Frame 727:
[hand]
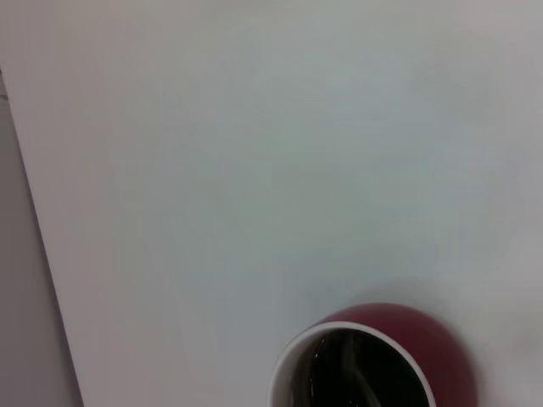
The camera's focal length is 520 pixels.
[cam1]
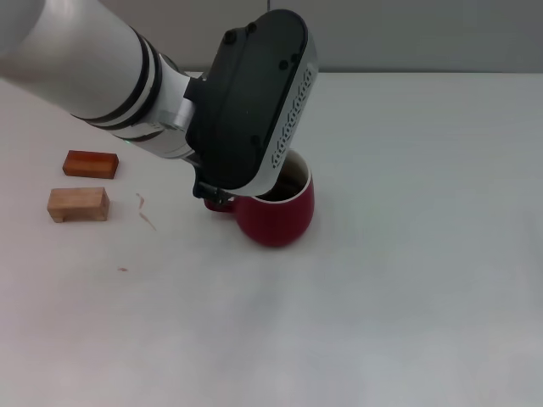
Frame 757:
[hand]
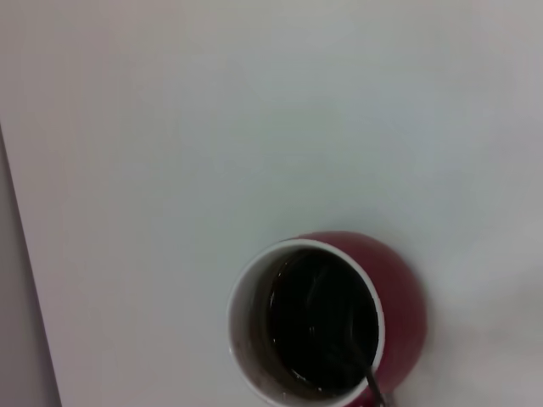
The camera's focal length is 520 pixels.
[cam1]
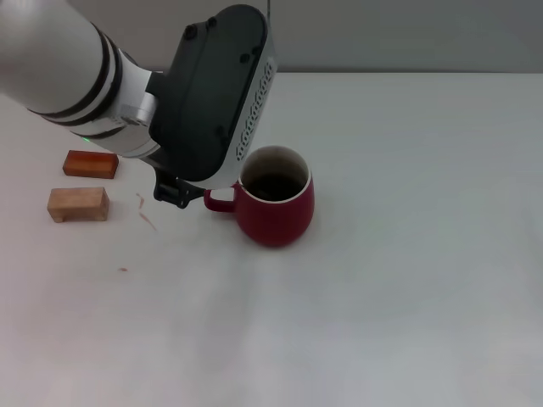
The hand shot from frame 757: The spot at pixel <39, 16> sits 47 cm from the camera.
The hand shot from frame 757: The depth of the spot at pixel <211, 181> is 37 cm.
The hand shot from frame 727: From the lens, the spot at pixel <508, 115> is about 29 cm away.
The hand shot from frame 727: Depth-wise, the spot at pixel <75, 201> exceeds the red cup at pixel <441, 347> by 17 cm.
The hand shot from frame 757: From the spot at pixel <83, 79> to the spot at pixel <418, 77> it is 27 cm.
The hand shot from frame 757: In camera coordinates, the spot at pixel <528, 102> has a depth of 28 cm.
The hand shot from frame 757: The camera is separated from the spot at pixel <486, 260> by 28 cm.
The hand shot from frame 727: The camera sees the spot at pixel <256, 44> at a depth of 38 cm.
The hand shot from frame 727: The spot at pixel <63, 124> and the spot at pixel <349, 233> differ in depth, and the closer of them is the spot at pixel <349, 233>.
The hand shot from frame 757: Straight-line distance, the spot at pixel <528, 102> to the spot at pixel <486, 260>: 9 cm.
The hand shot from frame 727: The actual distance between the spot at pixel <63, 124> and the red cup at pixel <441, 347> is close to 37 cm.
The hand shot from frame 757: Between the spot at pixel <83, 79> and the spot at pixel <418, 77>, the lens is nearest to the spot at pixel <418, 77>.
